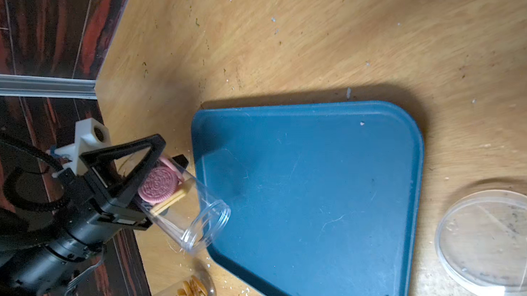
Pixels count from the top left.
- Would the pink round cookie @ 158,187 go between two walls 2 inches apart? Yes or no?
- yes
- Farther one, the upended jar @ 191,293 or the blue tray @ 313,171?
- the upended jar
